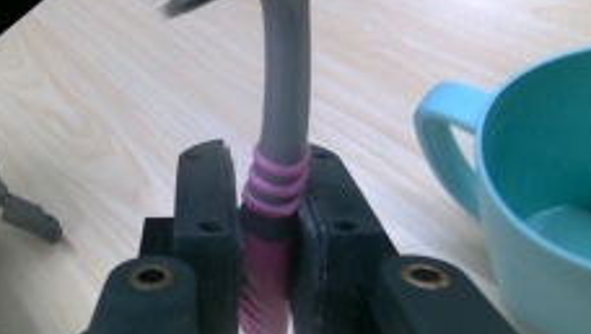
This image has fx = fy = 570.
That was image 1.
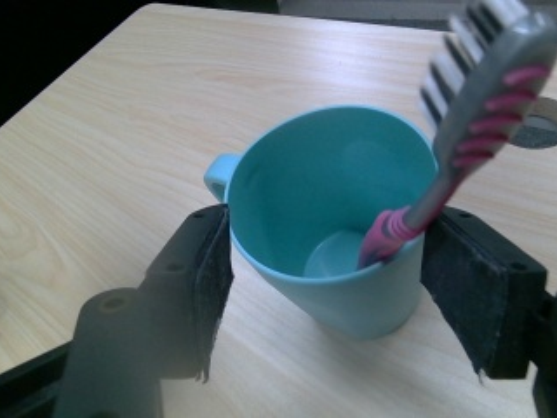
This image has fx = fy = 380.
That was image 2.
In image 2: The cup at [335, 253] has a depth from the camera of 23.6 cm.
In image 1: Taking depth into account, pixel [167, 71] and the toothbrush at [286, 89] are 35.9 cm apart.
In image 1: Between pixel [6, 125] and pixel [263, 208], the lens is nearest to pixel [263, 208].
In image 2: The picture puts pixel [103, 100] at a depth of 45.1 cm.
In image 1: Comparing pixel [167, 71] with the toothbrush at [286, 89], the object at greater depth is pixel [167, 71].
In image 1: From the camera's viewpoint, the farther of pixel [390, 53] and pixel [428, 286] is pixel [390, 53].
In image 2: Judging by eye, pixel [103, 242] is 31.6 cm from the camera.
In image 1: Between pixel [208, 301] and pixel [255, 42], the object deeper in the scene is pixel [255, 42].
